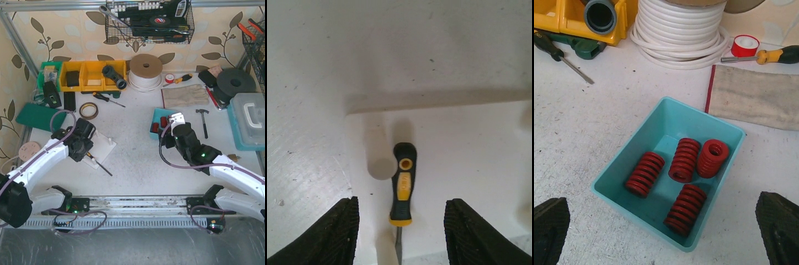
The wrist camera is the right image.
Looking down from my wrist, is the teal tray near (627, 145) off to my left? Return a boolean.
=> true
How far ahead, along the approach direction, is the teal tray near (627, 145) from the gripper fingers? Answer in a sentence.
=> Looking down the gripper's axis, the fingertips are behind the teal tray near (627, 145) by 127 mm.
